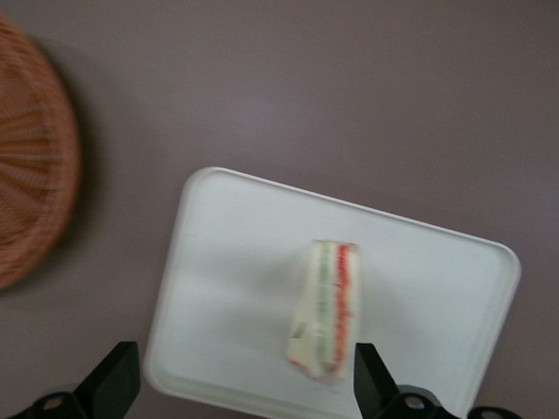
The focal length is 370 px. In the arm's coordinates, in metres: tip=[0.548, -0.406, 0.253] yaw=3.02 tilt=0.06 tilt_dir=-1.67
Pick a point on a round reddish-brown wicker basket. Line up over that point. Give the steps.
Round reddish-brown wicker basket: at (25, 153)
Spot straight below the gripper: (265, 255)
Gap right in the image ≈ -0.245 m
Gap up in the image ≈ 0.112 m
Image right, in the arm's axes = (cos(yaw), sin(yaw)) = (cos(3.02), sin(3.02)) = (-0.993, 0.121)
Image up, in the arm's axes = (-sin(yaw), cos(yaw)) = (-0.121, -0.993)
Move = gap right * image right + gap up * image up = -0.245 * (-0.993, 0.121) + 0.112 * (-0.121, -0.993) = (0.230, -0.141) m
Goal = tip + move = (0.548, -0.406) + (0.230, -0.141) = (0.778, -0.547) m
Length of the move = sqrt(0.230^2 + (-0.141)^2) = 0.270 m
Lined up before moving (within 0.02 m)? 0.270 >= 0.02, so no
